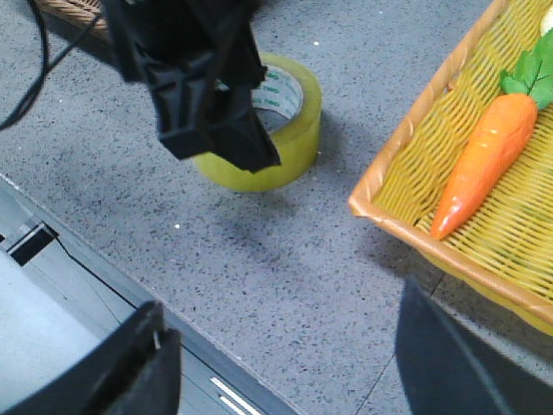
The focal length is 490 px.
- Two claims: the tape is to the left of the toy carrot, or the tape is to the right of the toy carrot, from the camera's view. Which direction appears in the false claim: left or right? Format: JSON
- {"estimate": "right"}
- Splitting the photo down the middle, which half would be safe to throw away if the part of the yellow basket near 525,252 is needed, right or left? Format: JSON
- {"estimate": "left"}
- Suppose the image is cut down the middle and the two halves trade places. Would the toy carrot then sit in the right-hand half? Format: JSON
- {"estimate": "no"}
